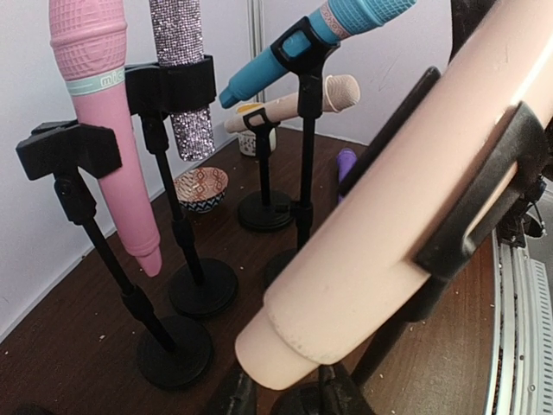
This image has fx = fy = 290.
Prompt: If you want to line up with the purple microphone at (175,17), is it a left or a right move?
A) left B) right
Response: A

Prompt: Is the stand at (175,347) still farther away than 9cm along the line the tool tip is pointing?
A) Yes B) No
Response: A

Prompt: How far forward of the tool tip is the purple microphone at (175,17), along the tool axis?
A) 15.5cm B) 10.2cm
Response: A

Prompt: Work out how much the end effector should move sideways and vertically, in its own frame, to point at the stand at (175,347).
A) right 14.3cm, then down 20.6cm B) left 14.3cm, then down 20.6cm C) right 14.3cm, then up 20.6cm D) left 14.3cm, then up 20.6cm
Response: B

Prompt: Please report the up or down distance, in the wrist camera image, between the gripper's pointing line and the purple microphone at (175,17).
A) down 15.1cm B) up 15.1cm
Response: B

